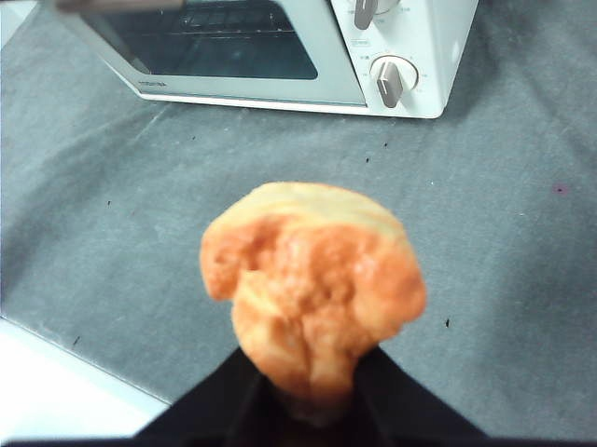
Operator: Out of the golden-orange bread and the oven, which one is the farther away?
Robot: The oven
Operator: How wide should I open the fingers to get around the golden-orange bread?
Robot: 45 mm
